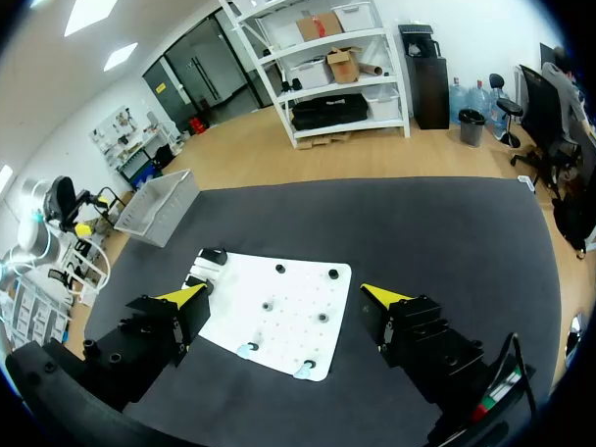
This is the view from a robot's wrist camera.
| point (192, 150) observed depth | 132.3 inches |
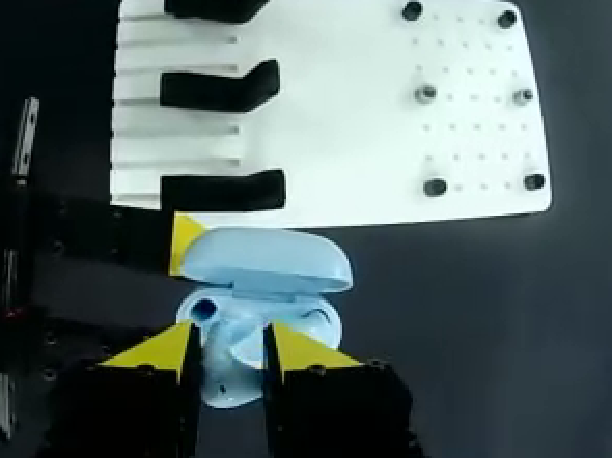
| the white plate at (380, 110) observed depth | 10.6 inches |
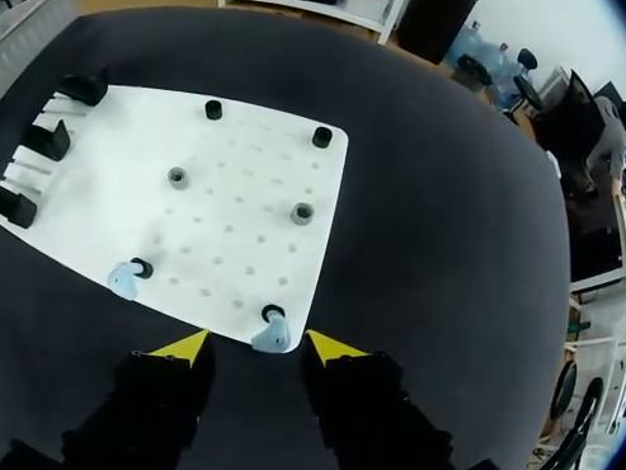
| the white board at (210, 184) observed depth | 6.3 inches |
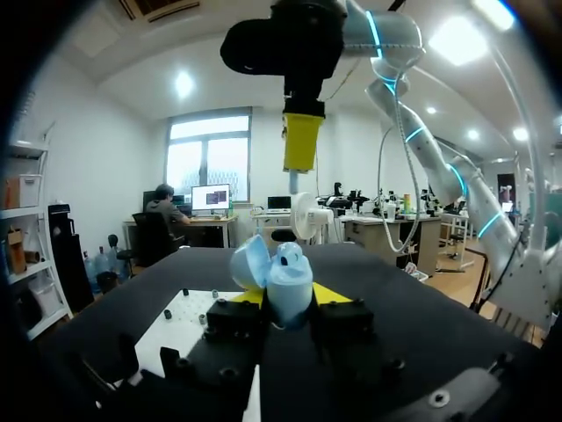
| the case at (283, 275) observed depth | 3.7 inches |
